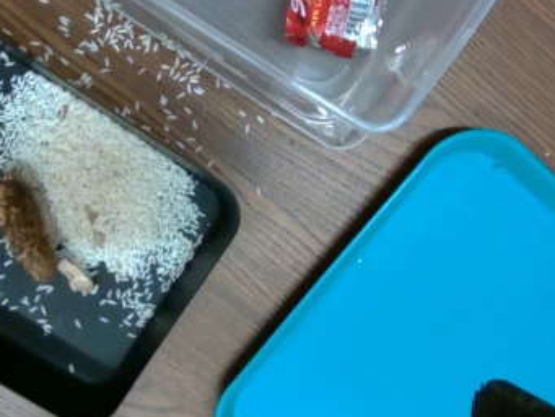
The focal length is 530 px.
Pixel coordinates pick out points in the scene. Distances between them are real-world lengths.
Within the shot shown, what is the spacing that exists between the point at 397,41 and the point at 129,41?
17.8cm

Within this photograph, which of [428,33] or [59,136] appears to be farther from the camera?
[428,33]

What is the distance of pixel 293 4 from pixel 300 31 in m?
0.017

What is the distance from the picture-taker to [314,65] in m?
0.358

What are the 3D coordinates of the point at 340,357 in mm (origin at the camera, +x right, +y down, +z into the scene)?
(45, 109, 393)

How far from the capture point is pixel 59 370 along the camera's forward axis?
1.181ft

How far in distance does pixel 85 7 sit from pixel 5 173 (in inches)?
4.74

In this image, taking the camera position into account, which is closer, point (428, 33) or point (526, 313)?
point (428, 33)

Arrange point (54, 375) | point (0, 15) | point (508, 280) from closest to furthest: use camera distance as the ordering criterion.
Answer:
point (0, 15) < point (54, 375) < point (508, 280)

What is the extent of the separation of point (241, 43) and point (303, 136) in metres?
0.074

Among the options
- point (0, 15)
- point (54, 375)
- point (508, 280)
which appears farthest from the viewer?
point (508, 280)

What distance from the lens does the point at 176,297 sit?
1.190ft

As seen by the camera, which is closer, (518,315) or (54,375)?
(54,375)

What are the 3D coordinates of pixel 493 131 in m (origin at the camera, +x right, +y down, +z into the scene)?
(0.144, -0.052, 0.371)

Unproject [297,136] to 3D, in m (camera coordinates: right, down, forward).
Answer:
(0.012, -0.050, 0.366)

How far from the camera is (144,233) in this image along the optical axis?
35.3cm

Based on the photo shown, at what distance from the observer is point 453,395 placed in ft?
1.350

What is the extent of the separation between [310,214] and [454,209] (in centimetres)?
10.4

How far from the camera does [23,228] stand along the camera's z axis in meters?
0.326

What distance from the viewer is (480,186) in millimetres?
390

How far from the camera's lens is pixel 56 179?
338 mm

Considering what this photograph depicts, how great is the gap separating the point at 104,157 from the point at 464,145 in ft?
0.804

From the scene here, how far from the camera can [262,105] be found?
14.14 inches
